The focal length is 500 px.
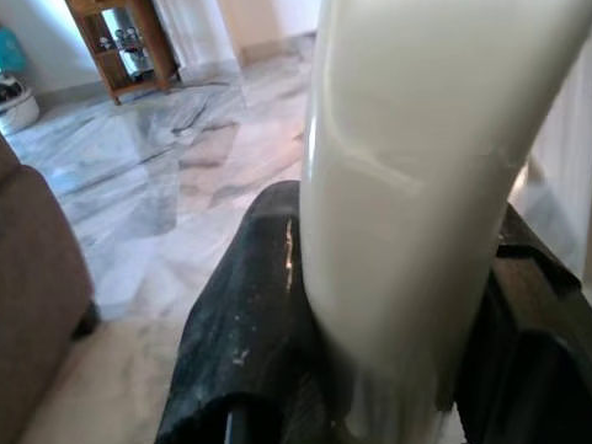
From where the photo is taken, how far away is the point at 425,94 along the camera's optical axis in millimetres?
88

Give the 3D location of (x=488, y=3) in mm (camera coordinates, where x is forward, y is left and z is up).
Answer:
(78, -31, 35)

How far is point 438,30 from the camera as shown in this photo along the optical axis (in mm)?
83

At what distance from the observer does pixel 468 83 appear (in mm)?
84

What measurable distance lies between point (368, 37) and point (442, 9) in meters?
0.014

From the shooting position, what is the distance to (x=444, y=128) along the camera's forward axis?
0.088m

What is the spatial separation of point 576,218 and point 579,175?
99mm

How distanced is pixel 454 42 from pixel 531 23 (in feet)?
0.040

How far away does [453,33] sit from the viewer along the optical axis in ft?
0.271

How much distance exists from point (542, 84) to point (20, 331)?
1.096 metres

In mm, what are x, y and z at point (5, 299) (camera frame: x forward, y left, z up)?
(957, 546, -145)

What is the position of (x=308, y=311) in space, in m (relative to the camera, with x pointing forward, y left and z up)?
(0.081, -0.002, -0.015)

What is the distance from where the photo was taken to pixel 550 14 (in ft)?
0.250

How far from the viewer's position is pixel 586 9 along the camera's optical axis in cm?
7.8

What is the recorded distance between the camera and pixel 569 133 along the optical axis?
98.0 centimetres

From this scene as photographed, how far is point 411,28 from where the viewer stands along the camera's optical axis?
85mm
